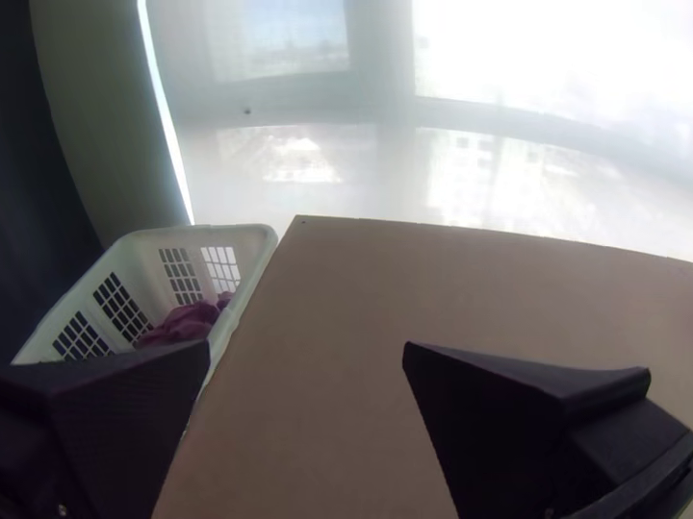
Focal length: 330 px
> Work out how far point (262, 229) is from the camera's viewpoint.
Roughly 577mm.
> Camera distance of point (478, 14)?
Roughly 465mm.
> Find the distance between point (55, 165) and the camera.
Roughly 776mm.
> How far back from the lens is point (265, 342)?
Roughly 389mm.
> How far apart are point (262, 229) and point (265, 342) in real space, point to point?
Roughly 250mm.
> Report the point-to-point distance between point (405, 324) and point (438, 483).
Roughly 204mm.
